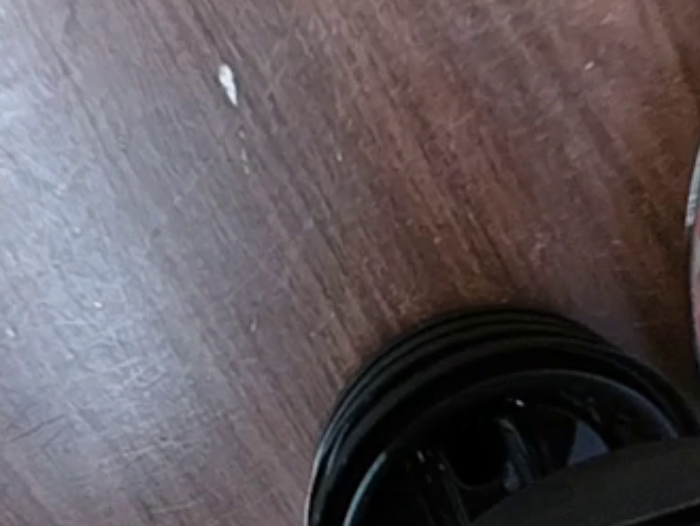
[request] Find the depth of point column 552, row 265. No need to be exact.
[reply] About 18 centimetres.
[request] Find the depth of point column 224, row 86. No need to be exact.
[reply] About 17 centimetres.
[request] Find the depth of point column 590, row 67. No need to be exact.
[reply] About 17 centimetres.
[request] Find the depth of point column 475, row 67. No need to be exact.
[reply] About 17 centimetres.
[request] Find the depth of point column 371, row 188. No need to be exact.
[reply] About 18 centimetres.
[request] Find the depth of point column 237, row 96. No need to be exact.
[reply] About 17 centimetres.
